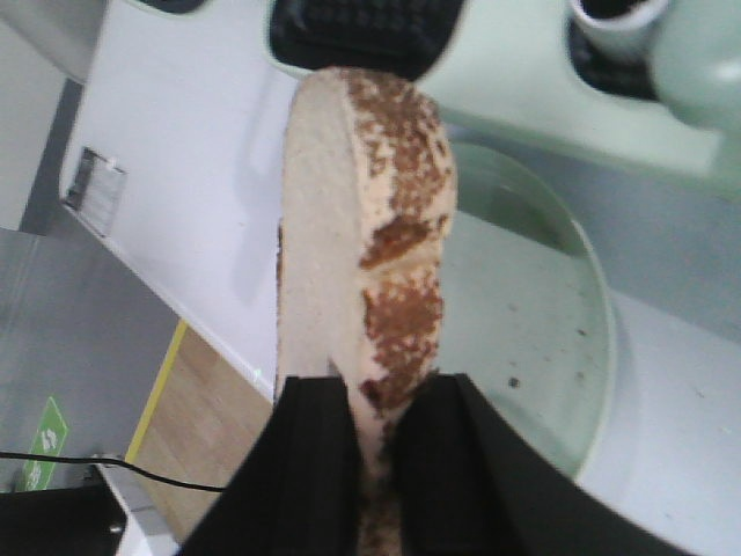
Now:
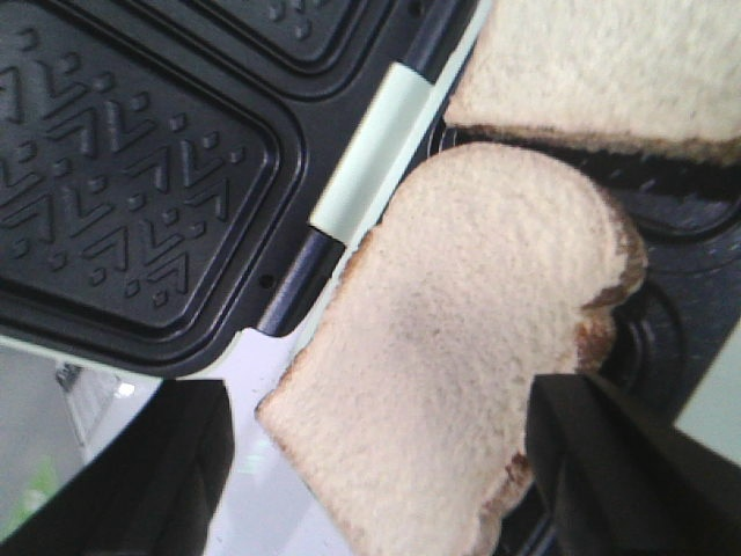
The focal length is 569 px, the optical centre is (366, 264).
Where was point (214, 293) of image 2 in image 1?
out of view
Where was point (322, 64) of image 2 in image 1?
out of view
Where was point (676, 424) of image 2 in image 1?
out of view
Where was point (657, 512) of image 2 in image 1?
on the gripper
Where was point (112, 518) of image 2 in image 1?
on the gripper
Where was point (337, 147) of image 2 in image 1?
out of view
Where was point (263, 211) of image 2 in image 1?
out of view
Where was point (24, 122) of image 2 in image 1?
out of view
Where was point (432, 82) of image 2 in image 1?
out of view
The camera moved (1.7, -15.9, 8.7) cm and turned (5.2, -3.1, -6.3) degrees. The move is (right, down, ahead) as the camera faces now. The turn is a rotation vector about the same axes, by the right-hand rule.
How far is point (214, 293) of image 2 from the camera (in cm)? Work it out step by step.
Same point in image 1: out of view, so can't triangulate
Depth: about 24.0 cm
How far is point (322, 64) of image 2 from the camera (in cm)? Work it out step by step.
Same point in image 1: out of view, so can't triangulate
Depth: about 23.3 cm
